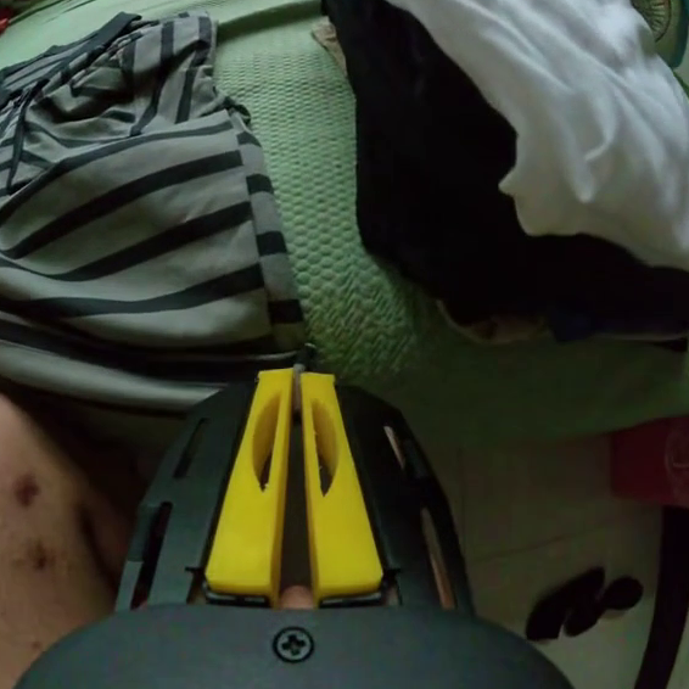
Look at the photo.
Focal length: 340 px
**Question:** For this image, determine the depth of point (452,302).
**Answer:** 14.6 cm

**Question:** For this image, determine the depth of point (535,386).
**Answer:** 20.5 cm

**Question:** For this image, determine the depth of point (554,354).
**Answer:** 19.7 cm

**Question:** For this image, determine the depth of point (435,665).
**Answer:** 3.7 cm

